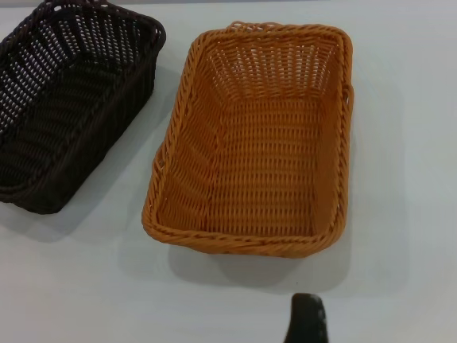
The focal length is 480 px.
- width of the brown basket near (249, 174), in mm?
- 190 millimeters
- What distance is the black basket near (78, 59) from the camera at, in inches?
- 28.0 inches
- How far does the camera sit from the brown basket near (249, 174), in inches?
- 22.5 inches
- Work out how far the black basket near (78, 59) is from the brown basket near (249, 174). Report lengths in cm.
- 33.5 centimeters
